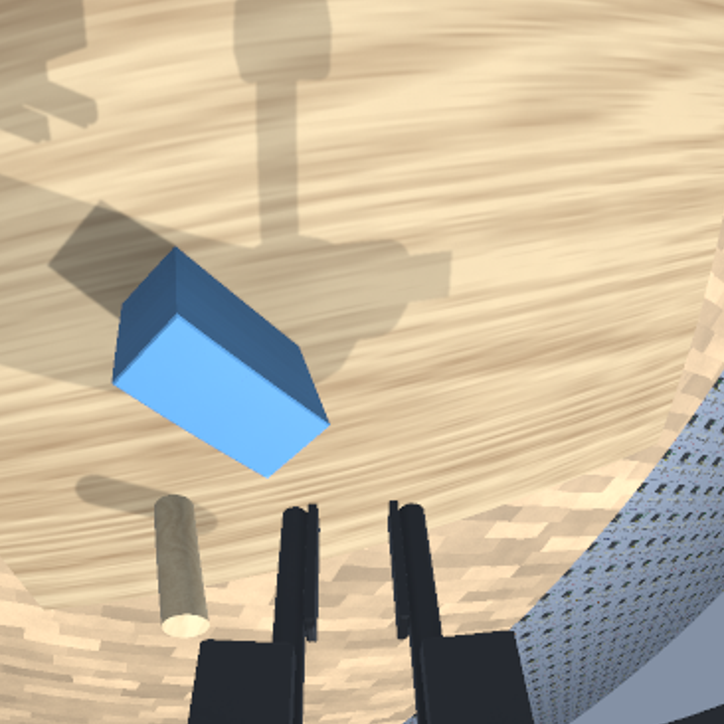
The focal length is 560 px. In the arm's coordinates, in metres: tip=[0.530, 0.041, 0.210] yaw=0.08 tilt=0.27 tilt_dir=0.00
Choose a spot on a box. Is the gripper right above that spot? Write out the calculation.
Box: pixel (216, 366)
Where the gripper would land: (254, 248)
Offset right in the picture ≈ -0.024 m
Offset up in the picture ≈ -0.016 m
Picture right, in the arm's axes = (cos(yaw), sin(yaw)) = (cos(0.08), sin(0.08)) = (0.997, 0.080)
Picture up, in the arm's axes = (-sin(yaw), cos(yaw)) = (-0.080, 0.997)
Move = offset right × picture right + offset up × picture up = -0.024 × (0.997, 0.080) + (-0.016) × (-0.080, 0.997) = (-0.023, -0.018) m
New position = tip + move = (0.530, 0.041) + (-0.023, -0.018) = (0.507, 0.023) m
Distance to move = √((-0.023)² + (-0.018)²) = 0.029 m
Lined up (within 0.02 m)? 0.029 ≥ 0.02, so no
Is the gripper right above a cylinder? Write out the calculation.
Cylinder: pixel (179, 568)
Where the gripper would land: (254, 248)
Offset right in the picture ≈ -0.067 m
Offset up in the picture ≈ -0.142 m
Picture right, in the arm's axes = (cos(yaw), sin(yaw)) = (cos(0.08), sin(0.08)) = (0.997, 0.080)
Picture up, in the arm's axes = (-sin(yaw), cos(yaw)) = (-0.080, 0.997)
Move = offset right × picture right + offset up × picture up = -0.067 × (0.997, 0.080) + (-0.142) × (-0.080, 0.997) = (-0.055, -0.147) m
New position = tip + move = (0.530, 0.041) + (-0.055, -0.147) = (0.475, -0.106) m
Distance to move = √((-0.055)² + (-0.147)²) = 0.157 m
Lined up (within 0.02 m)? 0.157 ≥ 0.02, so no
